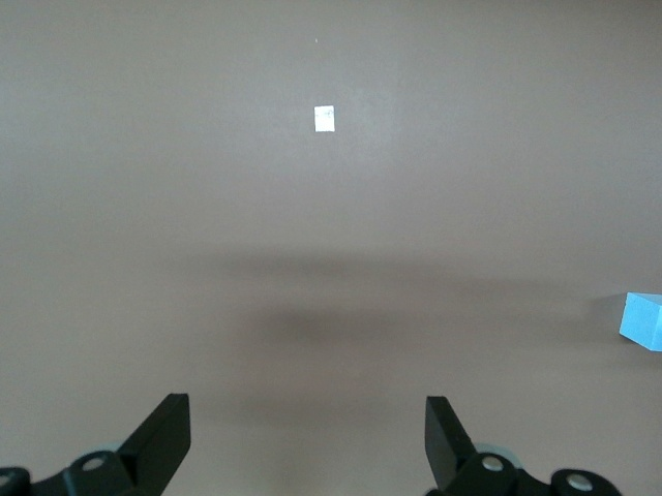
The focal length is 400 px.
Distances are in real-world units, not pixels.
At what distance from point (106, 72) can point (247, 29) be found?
0.186 meters

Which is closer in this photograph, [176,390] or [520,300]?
[520,300]

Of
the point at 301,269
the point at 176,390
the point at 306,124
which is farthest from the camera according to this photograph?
the point at 176,390

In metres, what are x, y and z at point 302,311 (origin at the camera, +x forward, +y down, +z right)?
(0.557, 0.082, -0.044)

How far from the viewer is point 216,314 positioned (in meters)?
0.560

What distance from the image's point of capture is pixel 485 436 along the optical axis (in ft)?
1.939

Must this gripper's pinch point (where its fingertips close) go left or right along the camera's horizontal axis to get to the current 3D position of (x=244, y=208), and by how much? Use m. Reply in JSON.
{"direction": "left", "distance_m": 0.108}

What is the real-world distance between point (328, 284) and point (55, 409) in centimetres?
45.4

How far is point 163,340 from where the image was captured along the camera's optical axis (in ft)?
1.867

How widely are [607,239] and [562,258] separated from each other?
64mm

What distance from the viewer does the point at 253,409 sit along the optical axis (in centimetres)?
58.9

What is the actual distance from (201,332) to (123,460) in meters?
0.474

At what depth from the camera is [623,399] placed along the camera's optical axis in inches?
22.68

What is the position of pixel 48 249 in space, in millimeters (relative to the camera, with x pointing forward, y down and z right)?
(545, -4, -392)

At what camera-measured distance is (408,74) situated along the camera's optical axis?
1.608 ft

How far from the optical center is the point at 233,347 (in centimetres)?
56.9

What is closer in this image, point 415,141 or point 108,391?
point 415,141

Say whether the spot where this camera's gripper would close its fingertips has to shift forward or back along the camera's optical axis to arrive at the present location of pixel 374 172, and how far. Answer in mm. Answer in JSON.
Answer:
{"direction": "forward", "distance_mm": 351}

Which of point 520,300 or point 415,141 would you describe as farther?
point 520,300

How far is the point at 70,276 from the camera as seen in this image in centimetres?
55.2

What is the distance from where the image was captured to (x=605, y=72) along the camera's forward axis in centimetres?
48.6

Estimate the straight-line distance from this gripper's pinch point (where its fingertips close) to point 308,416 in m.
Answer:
0.463

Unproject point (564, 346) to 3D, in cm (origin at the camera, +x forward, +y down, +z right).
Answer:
(56.1, 13.3, 32.4)

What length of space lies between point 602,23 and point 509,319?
0.383m

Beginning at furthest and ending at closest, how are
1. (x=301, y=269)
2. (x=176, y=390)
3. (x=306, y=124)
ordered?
(x=176, y=390)
(x=301, y=269)
(x=306, y=124)

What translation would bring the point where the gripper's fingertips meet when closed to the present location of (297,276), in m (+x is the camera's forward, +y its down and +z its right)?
(0.382, -0.030, -0.040)

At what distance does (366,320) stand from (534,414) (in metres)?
0.288
